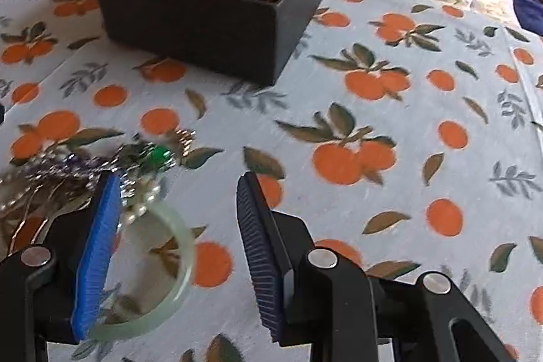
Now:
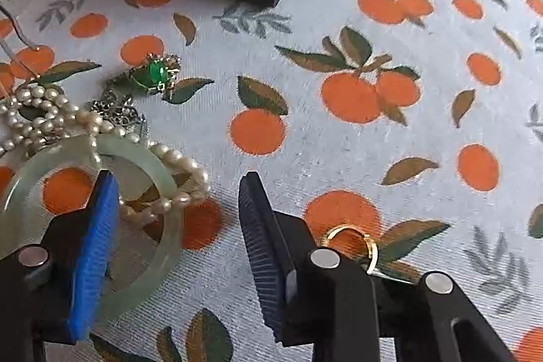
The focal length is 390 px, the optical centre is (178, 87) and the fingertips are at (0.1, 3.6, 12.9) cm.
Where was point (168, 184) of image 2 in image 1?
[186, 236]
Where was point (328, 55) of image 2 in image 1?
[318, 128]
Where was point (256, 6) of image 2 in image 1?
[258, 84]
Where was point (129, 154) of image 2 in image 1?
[152, 209]
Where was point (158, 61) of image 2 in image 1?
[174, 132]
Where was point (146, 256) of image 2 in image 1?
[165, 289]
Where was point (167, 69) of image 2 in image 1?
[182, 140]
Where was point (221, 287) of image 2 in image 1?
[234, 317]
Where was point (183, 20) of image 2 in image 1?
[194, 95]
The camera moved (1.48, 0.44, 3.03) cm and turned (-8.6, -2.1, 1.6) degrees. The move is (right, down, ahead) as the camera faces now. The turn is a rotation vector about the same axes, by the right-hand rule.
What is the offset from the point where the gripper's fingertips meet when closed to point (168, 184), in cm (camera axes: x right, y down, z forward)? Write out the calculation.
Same point in image 1: (186, 236)
Lens distortion: small
With the camera's turn undone = (186, 236) rotated by (8.6, 2.1, -1.6) degrees = (203, 172)
Shift in x = 203 - 168 = 35 px
Pixels from centre = 203 - 178 = 25 px
Depth = (focal length * move right - pixels from centre * move ahead) / shift = (390 * 1.48 - 25 * 3.03) / 35 = (577.2 - 75.75) / 35 = 501.45 / 35 = 14.3 cm
Right of the camera = (x - centre x) * depth / focal length = (168 - 178) * 14.3 / 390 = -0.4 cm
Down from the camera = (y - centre y) * depth / focal length = (184 - 87) * 14.3 / 390 = 3.6 cm
From the fingertips = (right, down, depth) - fingertips = (-0.4, 3.6, 14.3) - (0.1, 3.6, 12.9) = (-0.5, 0.0, 1.4) cm
Between the fingers? maybe
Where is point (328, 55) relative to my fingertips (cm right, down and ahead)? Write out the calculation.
Same point in image 1: (318, 128)
Lens distortion: too large to triangulate
Estimated depth: about 16.5 cm
Right of the camera: about 6.7 cm
Down from the camera: about -1.4 cm
From the fingertips = (right, down, depth) - fingertips = (6.7, -1.4, 16.5) - (0.1, 3.6, 12.9) = (6.6, -5.0, 3.6) cm
Between the fingers? no
